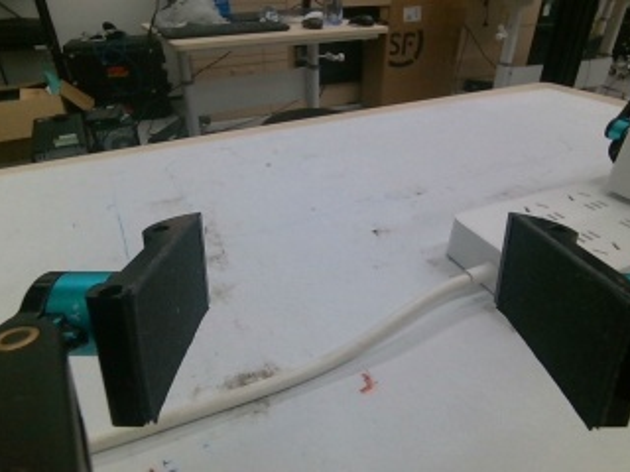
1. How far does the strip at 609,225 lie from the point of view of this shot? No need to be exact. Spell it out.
twenty-seven centimetres
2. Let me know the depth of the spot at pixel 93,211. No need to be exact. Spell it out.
thirty-four centimetres
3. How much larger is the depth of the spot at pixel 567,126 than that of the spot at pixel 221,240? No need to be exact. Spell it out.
twenty-one centimetres
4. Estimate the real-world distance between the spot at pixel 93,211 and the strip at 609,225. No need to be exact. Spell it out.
thirty-seven centimetres
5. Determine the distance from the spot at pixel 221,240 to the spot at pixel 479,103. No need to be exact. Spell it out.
forty-seven centimetres
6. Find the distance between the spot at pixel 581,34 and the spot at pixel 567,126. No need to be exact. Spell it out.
one hundred twelve centimetres
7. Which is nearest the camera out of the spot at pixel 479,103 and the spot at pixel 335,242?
the spot at pixel 335,242
